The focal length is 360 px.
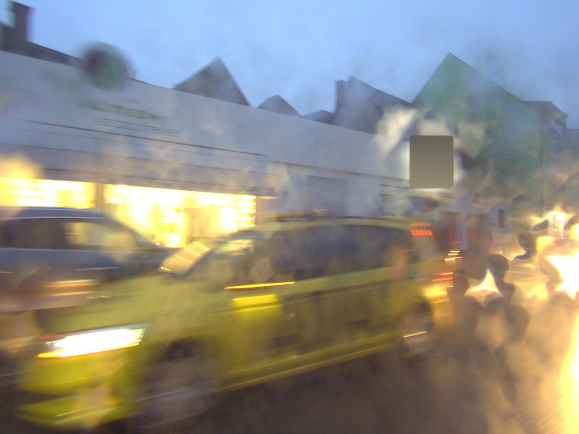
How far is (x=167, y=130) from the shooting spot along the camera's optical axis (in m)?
9.19

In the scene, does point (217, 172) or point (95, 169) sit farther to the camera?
point (217, 172)

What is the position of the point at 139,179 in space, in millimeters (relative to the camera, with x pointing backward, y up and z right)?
(-7800, 800, -3299)

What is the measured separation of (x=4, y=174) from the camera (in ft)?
21.4

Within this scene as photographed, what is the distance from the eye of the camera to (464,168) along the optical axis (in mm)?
10869

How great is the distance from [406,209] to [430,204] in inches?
25.9

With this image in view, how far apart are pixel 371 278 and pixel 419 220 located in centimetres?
129

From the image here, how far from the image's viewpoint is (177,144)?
915 cm

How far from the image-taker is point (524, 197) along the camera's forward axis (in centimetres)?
2248

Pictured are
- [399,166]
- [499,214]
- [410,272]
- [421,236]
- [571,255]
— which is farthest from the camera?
[499,214]

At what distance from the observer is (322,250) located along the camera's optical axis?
3638 mm

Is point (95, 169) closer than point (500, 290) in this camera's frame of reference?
Yes

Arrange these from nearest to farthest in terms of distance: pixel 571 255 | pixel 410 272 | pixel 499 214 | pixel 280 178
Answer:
1. pixel 410 272
2. pixel 571 255
3. pixel 280 178
4. pixel 499 214

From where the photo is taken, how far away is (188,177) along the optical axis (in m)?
8.43

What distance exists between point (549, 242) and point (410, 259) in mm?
25478

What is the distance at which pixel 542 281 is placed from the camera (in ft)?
32.6

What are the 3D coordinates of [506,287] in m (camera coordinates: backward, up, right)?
(-9.03, -1.71, 5.46)

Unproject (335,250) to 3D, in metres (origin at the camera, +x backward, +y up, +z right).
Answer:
(-3.79, -0.34, 0.48)

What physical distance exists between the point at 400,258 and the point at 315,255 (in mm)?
1157

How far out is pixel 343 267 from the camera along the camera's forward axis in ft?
12.1

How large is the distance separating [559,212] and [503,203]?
25.1 ft

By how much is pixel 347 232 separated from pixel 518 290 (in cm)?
729

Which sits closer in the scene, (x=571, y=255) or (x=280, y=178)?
(x=571, y=255)
